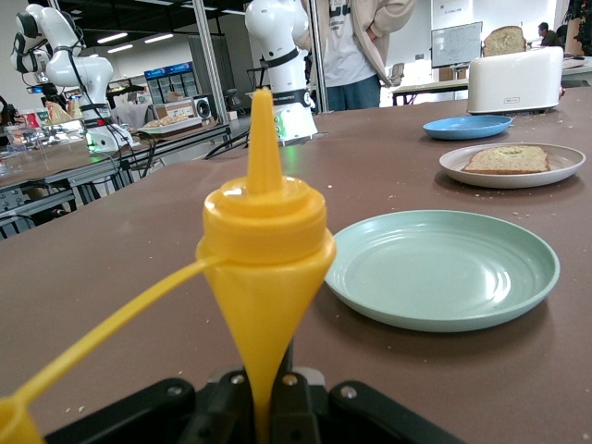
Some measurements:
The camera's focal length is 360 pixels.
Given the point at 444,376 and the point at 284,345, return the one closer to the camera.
The point at 284,345.
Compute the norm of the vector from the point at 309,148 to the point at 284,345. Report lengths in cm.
89.7 cm.
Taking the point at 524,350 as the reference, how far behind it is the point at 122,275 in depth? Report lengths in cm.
19.0 cm.
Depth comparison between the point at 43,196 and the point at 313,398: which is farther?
The point at 43,196.
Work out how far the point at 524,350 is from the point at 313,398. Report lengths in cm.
19.5 cm.
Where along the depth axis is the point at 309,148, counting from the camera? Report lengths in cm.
97.5 cm.
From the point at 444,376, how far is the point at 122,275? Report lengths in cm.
36.6 cm.
